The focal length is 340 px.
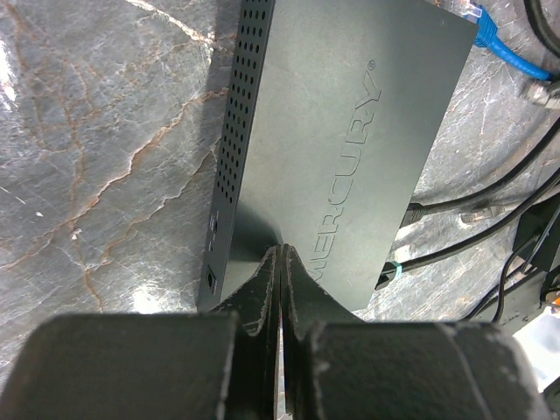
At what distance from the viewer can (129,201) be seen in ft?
0.447

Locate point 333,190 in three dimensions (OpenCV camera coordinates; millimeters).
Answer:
(21, -9, 149)

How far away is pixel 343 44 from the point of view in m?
0.118

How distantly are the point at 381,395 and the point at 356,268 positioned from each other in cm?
15.6

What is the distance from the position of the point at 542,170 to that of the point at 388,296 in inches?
6.97

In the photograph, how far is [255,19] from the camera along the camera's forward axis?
11.3cm

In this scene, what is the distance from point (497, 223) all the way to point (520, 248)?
2.84 inches

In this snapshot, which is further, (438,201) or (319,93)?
(438,201)

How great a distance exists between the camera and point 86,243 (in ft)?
0.444

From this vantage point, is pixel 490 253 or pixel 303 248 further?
pixel 490 253

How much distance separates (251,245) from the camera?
14.3cm

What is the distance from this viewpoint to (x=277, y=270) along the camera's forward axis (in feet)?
0.389

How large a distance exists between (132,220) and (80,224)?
0.061 ft

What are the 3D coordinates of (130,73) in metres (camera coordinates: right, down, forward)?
(-0.052, -0.047, 0.116)

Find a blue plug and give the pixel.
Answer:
(484, 31)

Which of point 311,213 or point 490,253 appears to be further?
point 490,253

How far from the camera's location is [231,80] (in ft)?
0.429

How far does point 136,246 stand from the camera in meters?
0.147
